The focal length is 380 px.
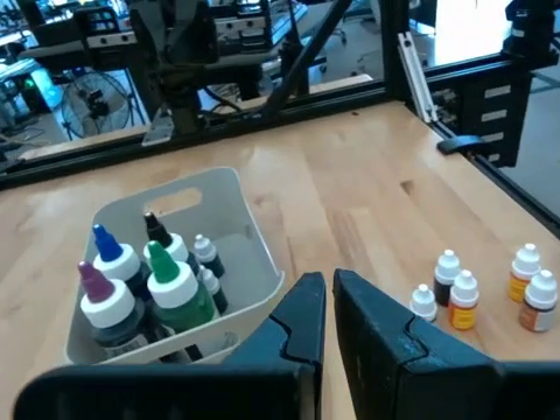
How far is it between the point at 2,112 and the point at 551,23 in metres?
4.232

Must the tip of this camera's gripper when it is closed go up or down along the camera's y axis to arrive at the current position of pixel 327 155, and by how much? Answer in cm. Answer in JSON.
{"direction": "up", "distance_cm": 9.7}

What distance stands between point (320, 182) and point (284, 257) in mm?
139

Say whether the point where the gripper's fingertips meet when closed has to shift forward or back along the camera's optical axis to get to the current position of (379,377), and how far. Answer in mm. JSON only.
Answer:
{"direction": "back", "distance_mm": 41}

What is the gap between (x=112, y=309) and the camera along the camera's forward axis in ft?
0.736

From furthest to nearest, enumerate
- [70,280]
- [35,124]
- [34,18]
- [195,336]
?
[35,124] > [34,18] > [70,280] > [195,336]

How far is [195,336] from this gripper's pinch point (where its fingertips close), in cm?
14.1

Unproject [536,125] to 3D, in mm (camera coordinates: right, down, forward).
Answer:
(1475, -487, 2121)

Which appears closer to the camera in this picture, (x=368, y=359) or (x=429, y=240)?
(x=368, y=359)

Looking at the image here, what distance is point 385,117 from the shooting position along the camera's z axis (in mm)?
606

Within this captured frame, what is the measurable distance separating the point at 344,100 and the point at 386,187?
0.870 ft

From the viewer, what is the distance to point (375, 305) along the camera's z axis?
8.0 centimetres

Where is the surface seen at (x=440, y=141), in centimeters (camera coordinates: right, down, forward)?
(21.1, -9.0, 49.1)

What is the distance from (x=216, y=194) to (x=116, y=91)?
124.19 inches

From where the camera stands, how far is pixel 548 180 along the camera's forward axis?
1700mm

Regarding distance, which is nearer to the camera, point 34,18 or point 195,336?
point 195,336

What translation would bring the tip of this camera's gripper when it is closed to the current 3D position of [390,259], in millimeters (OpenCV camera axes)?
(89, 26, 238)

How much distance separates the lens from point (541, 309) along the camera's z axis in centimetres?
24.5

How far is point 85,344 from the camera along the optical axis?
0.803ft

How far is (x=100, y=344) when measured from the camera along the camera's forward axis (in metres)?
0.232

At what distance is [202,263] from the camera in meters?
0.345

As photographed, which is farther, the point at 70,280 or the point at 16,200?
the point at 16,200

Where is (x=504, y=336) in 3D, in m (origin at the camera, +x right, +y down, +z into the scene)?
(0.160, 0.090, 0.262)

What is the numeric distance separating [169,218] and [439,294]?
256mm

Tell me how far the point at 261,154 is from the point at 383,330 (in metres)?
0.525

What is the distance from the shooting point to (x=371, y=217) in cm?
40.2

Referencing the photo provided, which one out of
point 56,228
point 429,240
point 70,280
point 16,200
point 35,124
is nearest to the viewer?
point 429,240
